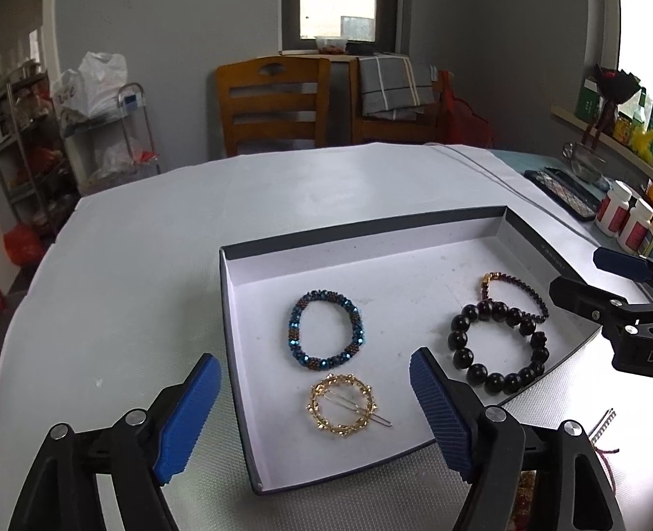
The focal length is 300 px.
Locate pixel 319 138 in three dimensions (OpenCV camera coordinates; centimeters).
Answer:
(-2.4, -47.5, 104.5)

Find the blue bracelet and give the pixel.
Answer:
[325,330]

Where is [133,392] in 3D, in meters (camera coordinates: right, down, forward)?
(-0.132, 0.086, 0.160)

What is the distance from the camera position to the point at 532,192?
0.411 meters

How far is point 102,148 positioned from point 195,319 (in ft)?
3.387

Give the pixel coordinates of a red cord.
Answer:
(611,475)

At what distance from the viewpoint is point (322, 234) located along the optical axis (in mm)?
232

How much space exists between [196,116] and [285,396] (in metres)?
1.141

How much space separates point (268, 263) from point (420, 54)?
49.77 inches

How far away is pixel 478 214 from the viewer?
0.901 ft

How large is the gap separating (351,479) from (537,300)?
22.4cm

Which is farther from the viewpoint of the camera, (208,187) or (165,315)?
(208,187)

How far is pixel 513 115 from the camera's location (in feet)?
2.909

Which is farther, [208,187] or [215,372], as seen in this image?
[208,187]

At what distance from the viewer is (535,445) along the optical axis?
0.193 feet

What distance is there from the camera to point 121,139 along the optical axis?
0.785 m

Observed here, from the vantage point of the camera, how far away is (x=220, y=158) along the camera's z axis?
1123mm

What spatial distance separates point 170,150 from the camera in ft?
3.310

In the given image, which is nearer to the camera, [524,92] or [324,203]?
[324,203]

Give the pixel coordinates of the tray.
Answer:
(239,346)

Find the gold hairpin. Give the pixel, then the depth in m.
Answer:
[342, 405], 0.163 m
